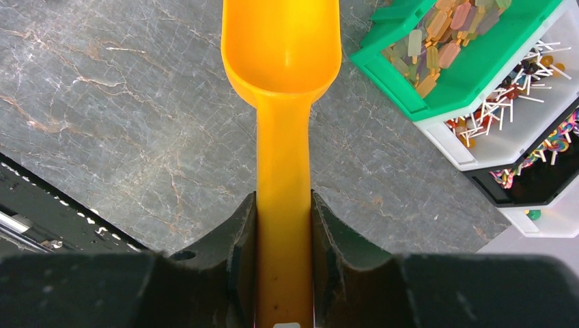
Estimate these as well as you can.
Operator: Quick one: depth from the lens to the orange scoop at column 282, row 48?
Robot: ~16.7 centimeters.
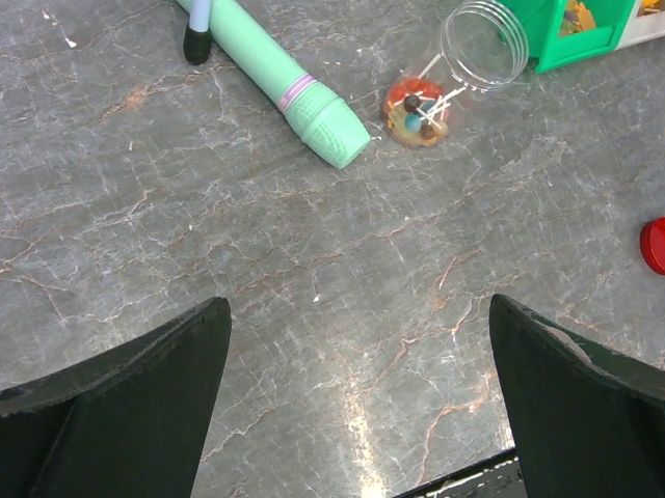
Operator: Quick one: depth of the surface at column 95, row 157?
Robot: ~32.4 centimeters.
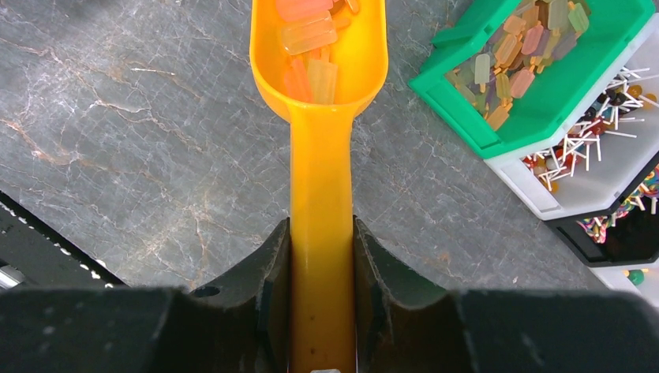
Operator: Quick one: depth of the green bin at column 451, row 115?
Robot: ~32.5 centimeters.
